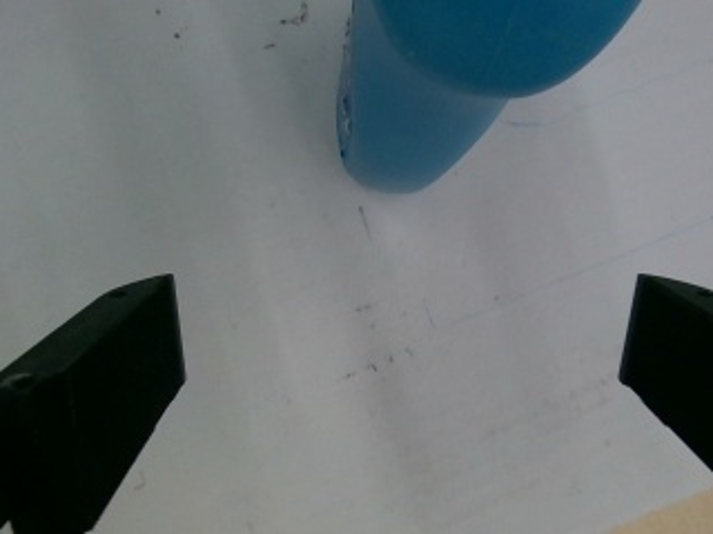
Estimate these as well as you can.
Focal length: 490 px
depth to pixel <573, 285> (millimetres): 226
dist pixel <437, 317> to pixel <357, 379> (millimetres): 47
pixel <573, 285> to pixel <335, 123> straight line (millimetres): 134
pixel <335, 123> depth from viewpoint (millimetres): 219
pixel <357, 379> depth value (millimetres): 223
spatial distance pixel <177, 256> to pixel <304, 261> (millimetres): 57
